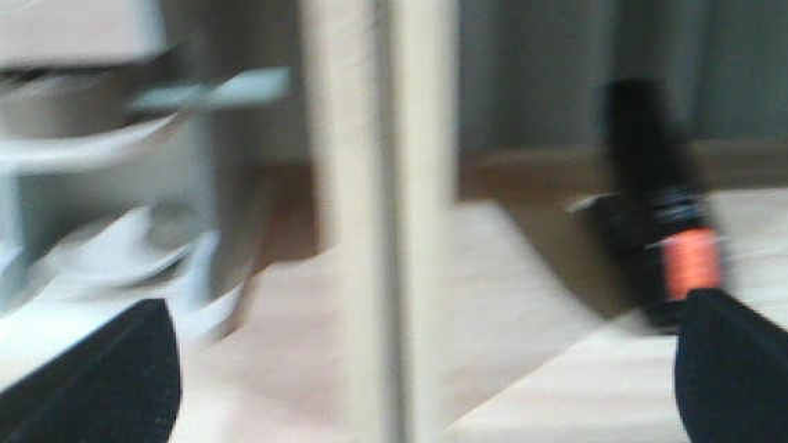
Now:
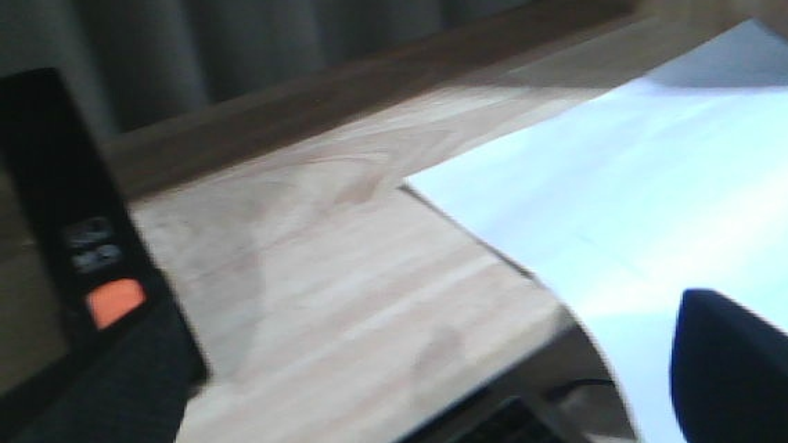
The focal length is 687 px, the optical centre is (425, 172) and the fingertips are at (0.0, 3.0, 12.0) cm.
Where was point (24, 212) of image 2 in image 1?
[617, 174]
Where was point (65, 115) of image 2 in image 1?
[652, 116]
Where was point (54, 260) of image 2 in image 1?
[638, 210]
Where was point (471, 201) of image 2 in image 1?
out of view
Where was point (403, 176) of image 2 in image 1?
out of view
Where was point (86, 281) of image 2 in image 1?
[670, 228]
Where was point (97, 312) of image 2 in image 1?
[678, 249]
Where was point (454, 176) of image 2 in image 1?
out of view
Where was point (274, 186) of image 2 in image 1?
[768, 214]
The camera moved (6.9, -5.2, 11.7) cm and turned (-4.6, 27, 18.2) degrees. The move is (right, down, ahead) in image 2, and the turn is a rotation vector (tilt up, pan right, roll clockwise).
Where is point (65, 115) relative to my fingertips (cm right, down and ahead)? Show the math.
In image 1: (652, 116)
Lens distortion: small
Without the rotation = (652, 116) rotated by (4.6, -27, -18.2) degrees = (288, 47)
Disparity in x = 288 - 65 = 223 px
Pixels from centre = 288 - 425 = -137 px
Depth = (focal length · move right - pixels from centre · move ahead) / disparity = (687 · 6.9 - (-137) · 11.7) / 223 = (4740.3 - (-1602.9)) / 223 = 6343.2 / 223 = 28.4 cm
Right of the camera ≈ -14.7 cm
Down from the camera ≈ -2.4 cm
From the fingertips = (right, down, depth) - fingertips = (-14.7, -2.4, 28.4) - (0.0, 3.0, 12.0) = (-14.7, -5.4, 16.4) cm
Would closing now pinch that exact spot? no
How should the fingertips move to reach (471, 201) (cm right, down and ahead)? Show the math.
In image 1: out of view, so can't triangulate
Depth ≈ 33.8 cm
Right of the camera = (x - centre x) · depth / focal length = (471 - 425) · 33.8 / 687 = 2.3 cm
Down from the camera = (y - centre y) · depth / focal length = (201 - 172) · 33.8 / 687 = 1.4 cm
From the fingertips = (right, down, depth) - fingertips = (2.3, 1.4, 33.8) - (0.0, 3.0, 12.0) = (2.3, -1.6, 21.8) cm
Would closing now pinch that exact spot? no
